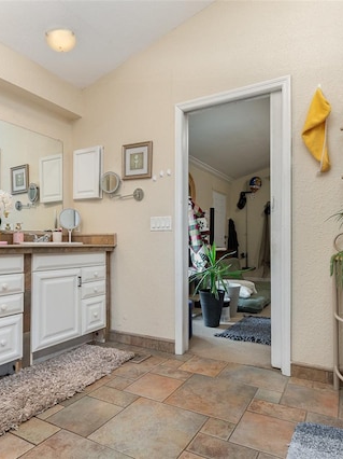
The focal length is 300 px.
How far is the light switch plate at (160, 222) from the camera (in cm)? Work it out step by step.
Endpoints: (149, 223), (172, 223)
Actual size ≈ 18.9 cm
Size in pixels = 172 - 149 = 23 px
Depth = focal length · actual size / size in pixels = 300 · 18.9 / 23 = 246.5 cm
